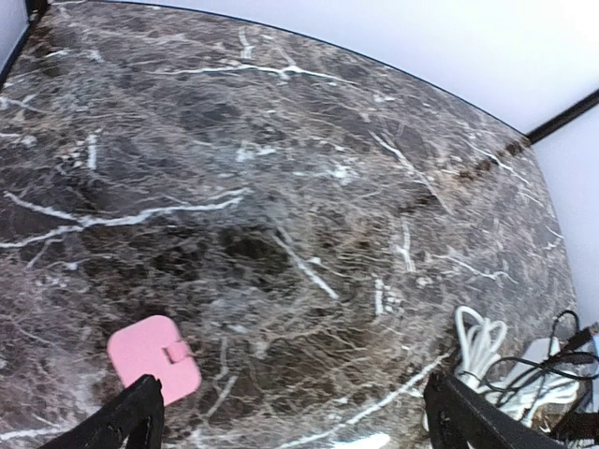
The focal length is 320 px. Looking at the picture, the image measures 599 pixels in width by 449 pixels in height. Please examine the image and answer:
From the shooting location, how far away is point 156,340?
0.213m

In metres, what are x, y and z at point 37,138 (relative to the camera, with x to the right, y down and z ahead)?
(-0.242, -0.083, 0.233)

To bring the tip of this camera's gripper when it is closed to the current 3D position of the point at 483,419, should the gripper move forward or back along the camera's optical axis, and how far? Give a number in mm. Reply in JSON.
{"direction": "back", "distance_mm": 31}

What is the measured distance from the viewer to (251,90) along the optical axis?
35.1 centimetres

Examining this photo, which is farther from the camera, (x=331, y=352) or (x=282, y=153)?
(x=282, y=153)

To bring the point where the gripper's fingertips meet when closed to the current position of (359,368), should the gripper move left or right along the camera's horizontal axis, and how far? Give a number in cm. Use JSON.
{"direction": "right", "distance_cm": 6.4}

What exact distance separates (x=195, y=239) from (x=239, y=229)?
1.65 inches

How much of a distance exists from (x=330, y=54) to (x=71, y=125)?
14.57 inches

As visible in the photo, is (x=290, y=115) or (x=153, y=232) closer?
(x=153, y=232)

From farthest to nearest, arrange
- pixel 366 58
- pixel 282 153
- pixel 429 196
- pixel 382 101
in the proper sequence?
pixel 366 58 → pixel 382 101 → pixel 429 196 → pixel 282 153

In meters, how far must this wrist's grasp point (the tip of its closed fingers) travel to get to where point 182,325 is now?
0.175

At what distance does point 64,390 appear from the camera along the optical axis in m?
0.181

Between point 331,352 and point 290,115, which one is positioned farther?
point 290,115

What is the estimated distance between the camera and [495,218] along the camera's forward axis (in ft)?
1.580

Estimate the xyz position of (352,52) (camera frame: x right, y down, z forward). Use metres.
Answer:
(0.099, -0.282, 0.467)

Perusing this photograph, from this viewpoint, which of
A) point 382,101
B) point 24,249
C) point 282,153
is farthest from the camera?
point 382,101

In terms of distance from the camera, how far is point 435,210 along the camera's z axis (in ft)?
1.351

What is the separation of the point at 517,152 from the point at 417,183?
0.451m

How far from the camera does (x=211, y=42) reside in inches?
14.01

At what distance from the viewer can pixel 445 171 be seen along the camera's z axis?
0.455 m

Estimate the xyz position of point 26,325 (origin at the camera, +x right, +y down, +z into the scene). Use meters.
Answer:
(-0.209, 0.079, 0.185)

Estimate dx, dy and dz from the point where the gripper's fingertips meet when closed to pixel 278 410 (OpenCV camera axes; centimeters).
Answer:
(-1.4, 10.4, 15.3)

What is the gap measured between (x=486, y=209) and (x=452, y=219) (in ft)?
0.367

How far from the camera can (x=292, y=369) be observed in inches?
10.36

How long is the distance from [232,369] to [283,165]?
0.674ft

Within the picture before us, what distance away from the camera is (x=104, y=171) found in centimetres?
25.3

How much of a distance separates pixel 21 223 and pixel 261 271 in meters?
0.223
